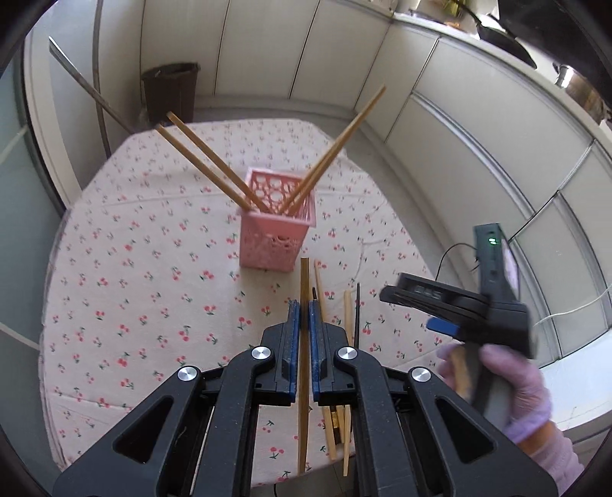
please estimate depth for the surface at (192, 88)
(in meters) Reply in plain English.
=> Seen from the camera, the surface at (192, 88) lies at a depth of 0.722 m.
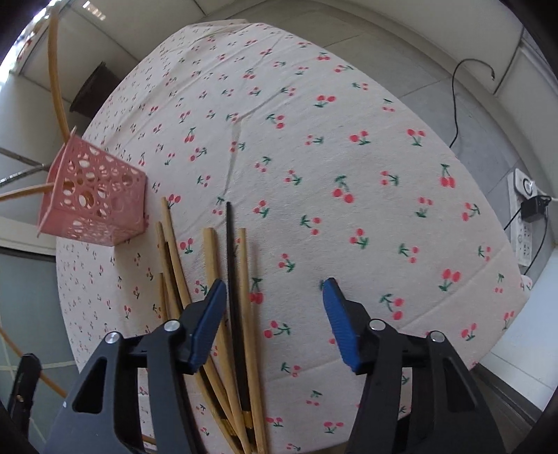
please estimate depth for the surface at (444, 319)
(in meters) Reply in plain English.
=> Seen from the camera, the surface at (444, 319) lies at a depth of 0.096 m.
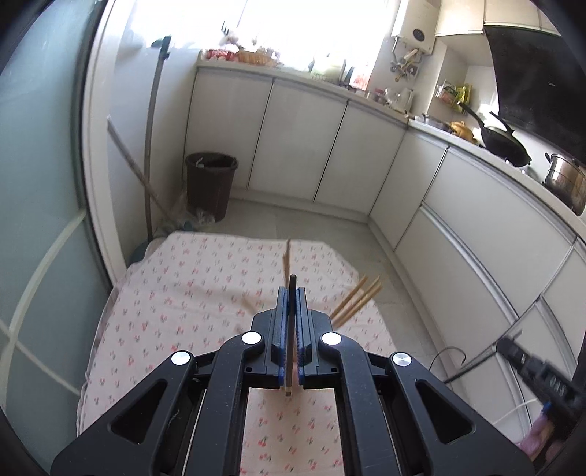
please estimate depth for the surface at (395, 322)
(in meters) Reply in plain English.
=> Seen from the camera, the surface at (395, 322) lies at a depth of 0.869 m.
